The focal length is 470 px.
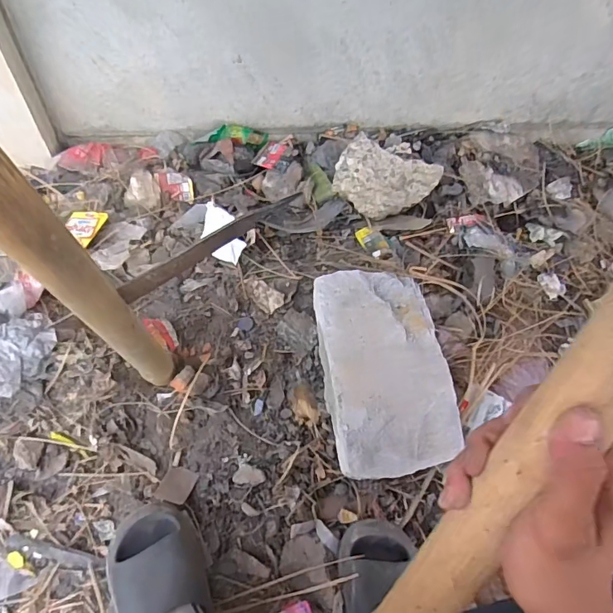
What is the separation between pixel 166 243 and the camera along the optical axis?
0.98m

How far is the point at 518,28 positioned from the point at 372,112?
335 millimetres

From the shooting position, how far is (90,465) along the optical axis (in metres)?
0.74

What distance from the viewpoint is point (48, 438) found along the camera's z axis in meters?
0.76

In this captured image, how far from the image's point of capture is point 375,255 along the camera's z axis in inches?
39.43

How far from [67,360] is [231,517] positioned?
1.288 ft

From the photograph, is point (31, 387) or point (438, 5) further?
point (438, 5)

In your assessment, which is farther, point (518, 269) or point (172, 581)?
point (518, 269)

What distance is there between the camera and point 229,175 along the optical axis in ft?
3.51

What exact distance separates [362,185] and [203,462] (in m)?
0.63

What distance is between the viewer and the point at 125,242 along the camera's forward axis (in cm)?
93.5

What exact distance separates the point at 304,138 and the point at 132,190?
42.0cm

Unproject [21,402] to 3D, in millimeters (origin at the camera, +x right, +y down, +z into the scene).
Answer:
(-469, 158, 771)

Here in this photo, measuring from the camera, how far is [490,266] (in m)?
0.98

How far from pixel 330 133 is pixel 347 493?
80.6cm

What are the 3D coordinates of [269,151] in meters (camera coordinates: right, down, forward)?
(-0.088, -0.369, 1.112)

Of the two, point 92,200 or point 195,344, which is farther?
point 92,200

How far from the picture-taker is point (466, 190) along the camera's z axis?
108.3 cm

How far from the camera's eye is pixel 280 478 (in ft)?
2.45

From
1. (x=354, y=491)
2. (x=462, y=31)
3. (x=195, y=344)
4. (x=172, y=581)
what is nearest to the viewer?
(x=172, y=581)

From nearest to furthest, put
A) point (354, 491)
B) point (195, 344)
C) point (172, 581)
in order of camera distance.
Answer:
1. point (172, 581)
2. point (354, 491)
3. point (195, 344)

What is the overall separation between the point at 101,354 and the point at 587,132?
4.206 feet

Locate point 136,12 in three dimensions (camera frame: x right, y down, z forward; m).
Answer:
(-0.318, -0.548, 0.874)
